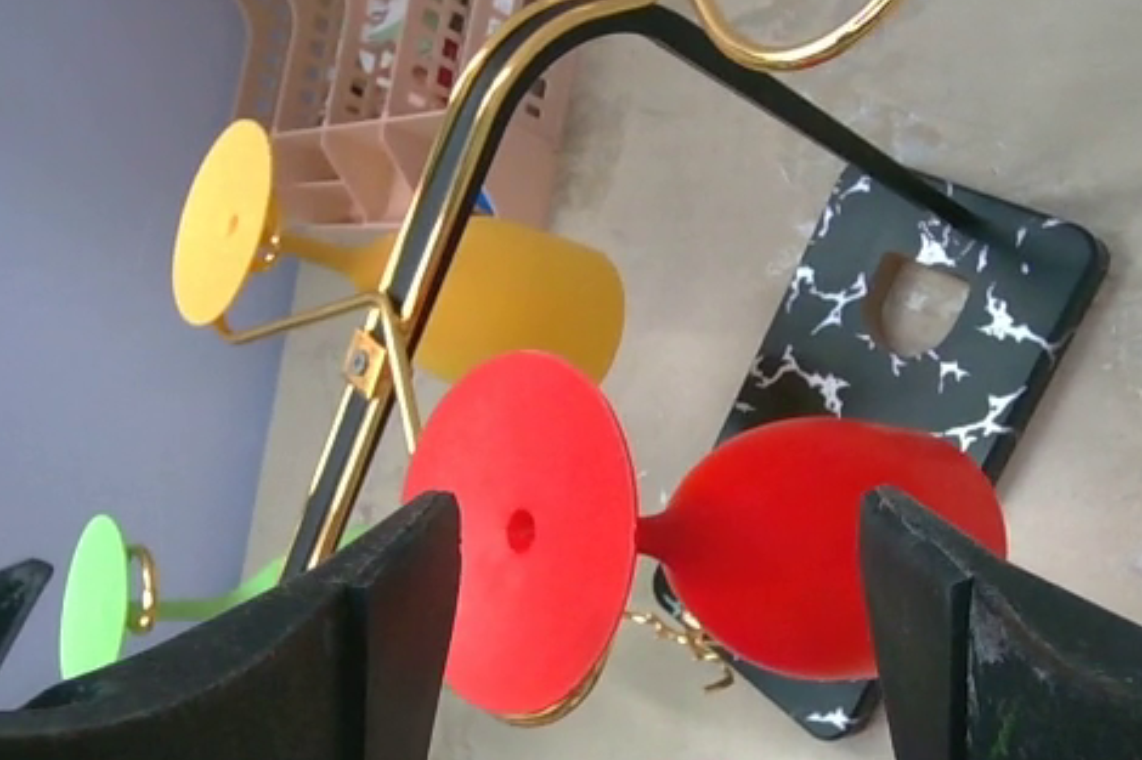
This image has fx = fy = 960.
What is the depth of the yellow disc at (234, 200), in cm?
34.0
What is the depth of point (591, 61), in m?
0.653
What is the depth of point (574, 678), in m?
0.182
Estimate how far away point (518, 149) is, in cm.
63.4
